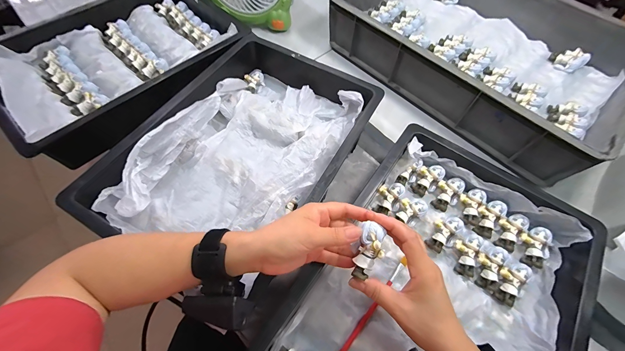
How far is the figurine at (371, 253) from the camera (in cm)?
28.3
